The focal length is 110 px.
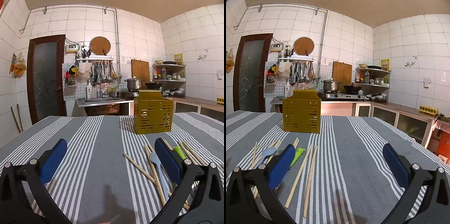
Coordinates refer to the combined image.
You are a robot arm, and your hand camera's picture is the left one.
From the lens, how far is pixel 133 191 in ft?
0.495

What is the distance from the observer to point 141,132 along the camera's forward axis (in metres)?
0.387

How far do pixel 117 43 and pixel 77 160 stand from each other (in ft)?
6.398

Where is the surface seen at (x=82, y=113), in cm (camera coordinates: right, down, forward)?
(-33.1, 1.5, 117.0)

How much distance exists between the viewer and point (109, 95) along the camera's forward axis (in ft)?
5.665

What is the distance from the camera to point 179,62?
1.807 m

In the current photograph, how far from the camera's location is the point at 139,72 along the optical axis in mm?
1891

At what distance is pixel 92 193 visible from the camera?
15.0 cm

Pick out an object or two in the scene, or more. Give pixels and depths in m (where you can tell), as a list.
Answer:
- green-handled utensil (179, 151)
- sink (100, 100)
- yellow slotted utensil holder (153, 114): 0.372 m
- pale blue spoon (157, 165): 0.205 m
- dark door (46, 77): 1.370 m

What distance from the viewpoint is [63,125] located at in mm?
469

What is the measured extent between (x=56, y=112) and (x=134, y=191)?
167.4 centimetres

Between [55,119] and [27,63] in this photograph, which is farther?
[27,63]

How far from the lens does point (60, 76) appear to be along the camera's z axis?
143.4 centimetres

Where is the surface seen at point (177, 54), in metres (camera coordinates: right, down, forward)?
(1.472, -1.279, 1.797)

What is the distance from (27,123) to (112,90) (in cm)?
156.0

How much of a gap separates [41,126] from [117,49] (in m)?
1.751

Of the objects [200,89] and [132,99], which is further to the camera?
[200,89]

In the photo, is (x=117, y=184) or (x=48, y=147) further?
(x=48, y=147)
